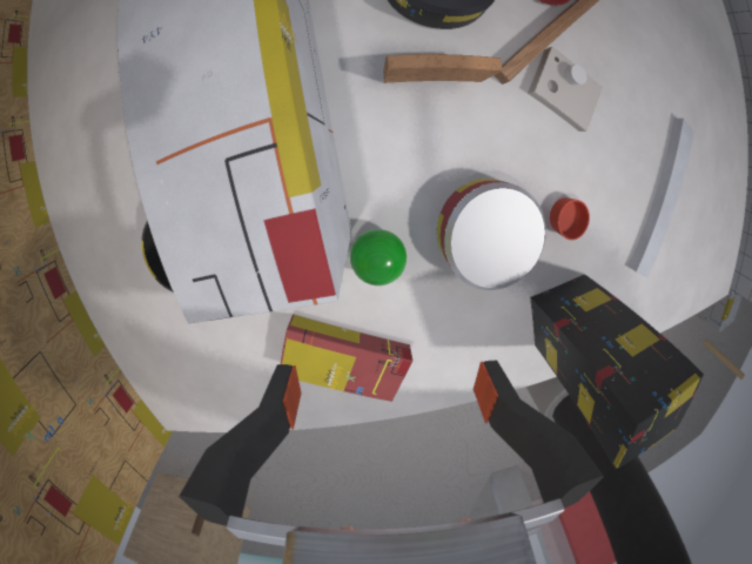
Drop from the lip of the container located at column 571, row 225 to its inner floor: 12 mm
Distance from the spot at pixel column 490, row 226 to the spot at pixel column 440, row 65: 116 mm
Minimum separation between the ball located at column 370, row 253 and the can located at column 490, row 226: 27 mm
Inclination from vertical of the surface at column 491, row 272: 90 deg
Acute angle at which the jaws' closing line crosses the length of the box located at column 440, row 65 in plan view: 6 deg
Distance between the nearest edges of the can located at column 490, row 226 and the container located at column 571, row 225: 22 mm
